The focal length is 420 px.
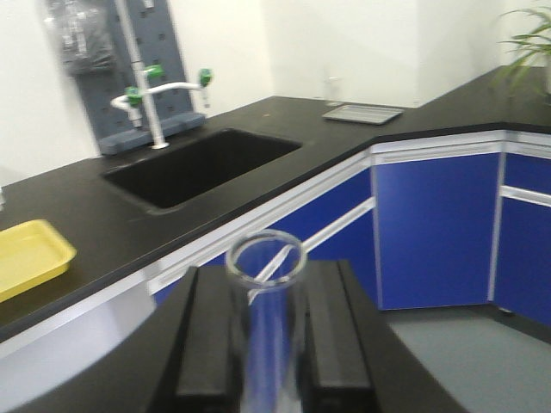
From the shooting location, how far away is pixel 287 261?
117 mm

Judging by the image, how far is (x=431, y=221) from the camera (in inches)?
54.24

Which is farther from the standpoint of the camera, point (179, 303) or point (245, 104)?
point (245, 104)

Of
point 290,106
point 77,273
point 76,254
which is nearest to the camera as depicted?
point 77,273

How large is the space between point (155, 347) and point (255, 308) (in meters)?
0.03

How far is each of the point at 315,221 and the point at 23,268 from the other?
701mm

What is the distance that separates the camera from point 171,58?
1.52 metres

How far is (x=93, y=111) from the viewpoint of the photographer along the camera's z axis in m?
1.38

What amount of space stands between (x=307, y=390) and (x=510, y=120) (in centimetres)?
132.7

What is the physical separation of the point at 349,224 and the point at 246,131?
0.48 metres

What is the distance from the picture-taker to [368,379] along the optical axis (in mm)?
74

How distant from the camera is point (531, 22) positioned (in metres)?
1.67

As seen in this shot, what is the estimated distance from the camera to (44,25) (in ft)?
4.10

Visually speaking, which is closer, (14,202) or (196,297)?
(196,297)

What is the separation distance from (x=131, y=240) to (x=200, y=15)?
1040mm

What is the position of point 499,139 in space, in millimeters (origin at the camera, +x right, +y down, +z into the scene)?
(674, -142, 1247)

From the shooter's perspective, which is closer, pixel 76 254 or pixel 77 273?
pixel 77 273

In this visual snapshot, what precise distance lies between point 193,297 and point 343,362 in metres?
0.04

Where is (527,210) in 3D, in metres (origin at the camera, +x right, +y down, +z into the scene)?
(0.773, 0.065, 1.280)

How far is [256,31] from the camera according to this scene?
177.9 cm

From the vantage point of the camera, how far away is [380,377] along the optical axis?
74 mm

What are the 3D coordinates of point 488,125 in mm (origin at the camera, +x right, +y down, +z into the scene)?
(624, -179, 1213)

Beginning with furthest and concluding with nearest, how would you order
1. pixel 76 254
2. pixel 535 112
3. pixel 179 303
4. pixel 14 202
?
pixel 535 112 → pixel 14 202 → pixel 76 254 → pixel 179 303
